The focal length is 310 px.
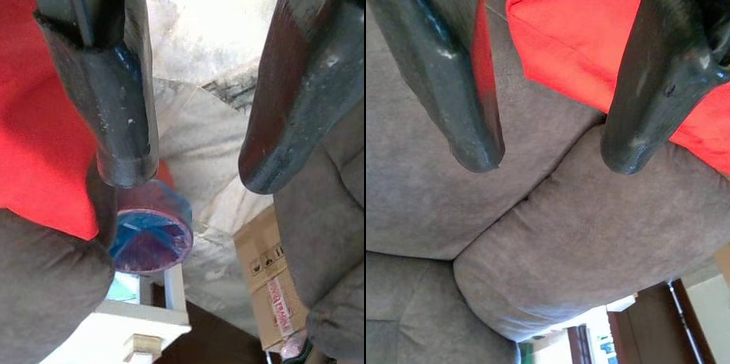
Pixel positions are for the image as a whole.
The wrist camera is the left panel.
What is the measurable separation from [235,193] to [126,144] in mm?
1022

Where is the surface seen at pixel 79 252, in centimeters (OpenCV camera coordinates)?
(-13.0, 8.9, 39.3)

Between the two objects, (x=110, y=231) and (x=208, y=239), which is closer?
(x=110, y=231)

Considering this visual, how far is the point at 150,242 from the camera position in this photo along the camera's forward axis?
2.926ft

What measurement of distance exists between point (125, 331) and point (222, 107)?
2.368 feet

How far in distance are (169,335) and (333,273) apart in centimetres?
57.8

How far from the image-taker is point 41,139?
1.100ft

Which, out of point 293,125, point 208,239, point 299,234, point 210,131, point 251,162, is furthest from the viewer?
point 208,239

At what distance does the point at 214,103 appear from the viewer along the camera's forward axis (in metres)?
0.84

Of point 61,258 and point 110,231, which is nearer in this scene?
point 61,258

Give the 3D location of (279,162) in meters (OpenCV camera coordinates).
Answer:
(0.025, -0.005, 0.081)

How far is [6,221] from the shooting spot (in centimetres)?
36.0

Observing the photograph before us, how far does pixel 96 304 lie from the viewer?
17.12 inches

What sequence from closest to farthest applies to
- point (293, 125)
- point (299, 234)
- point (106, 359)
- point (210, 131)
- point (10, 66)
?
point (293, 125) < point (10, 66) < point (299, 234) < point (210, 131) < point (106, 359)

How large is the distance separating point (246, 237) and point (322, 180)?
452 millimetres

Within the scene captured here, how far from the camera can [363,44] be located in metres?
0.05

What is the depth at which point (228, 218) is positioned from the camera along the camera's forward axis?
1156 mm

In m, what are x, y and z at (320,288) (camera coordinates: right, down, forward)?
(0.288, 0.221, 0.654)

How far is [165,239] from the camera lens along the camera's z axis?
0.86 meters

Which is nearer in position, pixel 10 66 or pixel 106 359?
pixel 10 66

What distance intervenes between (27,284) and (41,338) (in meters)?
0.13

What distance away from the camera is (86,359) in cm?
105.8

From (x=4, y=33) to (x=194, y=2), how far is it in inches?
17.25
